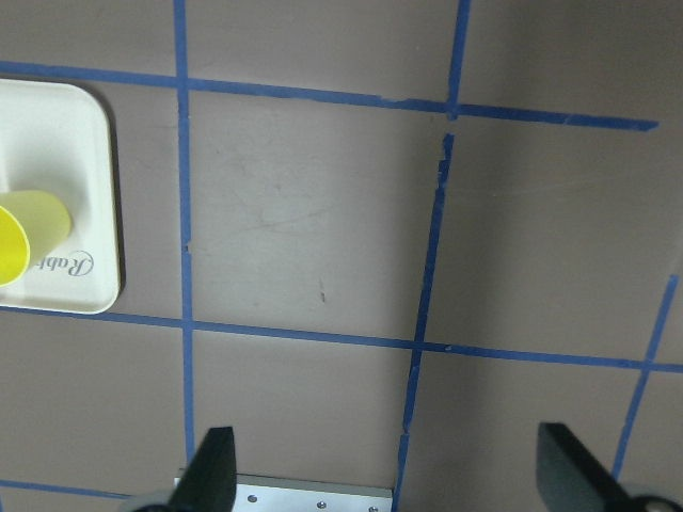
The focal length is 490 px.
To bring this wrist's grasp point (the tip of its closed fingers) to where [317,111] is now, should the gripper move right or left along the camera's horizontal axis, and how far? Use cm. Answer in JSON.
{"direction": "left", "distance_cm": 3.7}

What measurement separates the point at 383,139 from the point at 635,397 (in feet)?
1.269

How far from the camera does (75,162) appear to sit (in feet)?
1.506

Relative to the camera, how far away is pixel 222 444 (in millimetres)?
133

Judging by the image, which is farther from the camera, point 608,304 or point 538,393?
point 538,393

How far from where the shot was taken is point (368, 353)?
0.521 metres

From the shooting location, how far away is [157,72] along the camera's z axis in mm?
434

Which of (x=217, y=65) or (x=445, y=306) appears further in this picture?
(x=445, y=306)

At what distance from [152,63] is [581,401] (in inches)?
21.40

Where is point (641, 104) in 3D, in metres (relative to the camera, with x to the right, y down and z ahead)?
(0.261, -0.136, 0.434)

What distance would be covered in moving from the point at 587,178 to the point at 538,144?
58 millimetres

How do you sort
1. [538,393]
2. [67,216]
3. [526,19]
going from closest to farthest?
[526,19]
[67,216]
[538,393]

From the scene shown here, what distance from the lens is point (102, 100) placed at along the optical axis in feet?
1.455

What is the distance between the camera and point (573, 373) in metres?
0.523

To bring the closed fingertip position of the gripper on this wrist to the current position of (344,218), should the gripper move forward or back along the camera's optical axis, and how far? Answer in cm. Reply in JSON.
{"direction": "forward", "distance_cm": 31.4}

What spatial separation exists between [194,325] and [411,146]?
284 millimetres

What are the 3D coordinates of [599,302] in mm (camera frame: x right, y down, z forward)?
(255, 45, 496)

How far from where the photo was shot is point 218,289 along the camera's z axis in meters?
0.501

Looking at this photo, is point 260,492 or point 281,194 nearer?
point 281,194

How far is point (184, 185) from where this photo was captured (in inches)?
18.39

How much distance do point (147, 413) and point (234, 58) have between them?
1.276ft

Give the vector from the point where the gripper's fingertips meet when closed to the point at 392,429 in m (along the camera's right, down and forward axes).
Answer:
(0.041, 0.134, 0.391)

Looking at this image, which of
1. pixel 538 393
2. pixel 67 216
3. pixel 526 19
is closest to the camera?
pixel 526 19

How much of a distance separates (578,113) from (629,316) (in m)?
0.213

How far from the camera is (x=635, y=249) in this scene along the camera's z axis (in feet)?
1.565

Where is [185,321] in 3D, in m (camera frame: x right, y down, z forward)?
(-0.165, 0.066, 0.514)

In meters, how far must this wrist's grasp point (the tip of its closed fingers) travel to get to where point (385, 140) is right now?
0.333
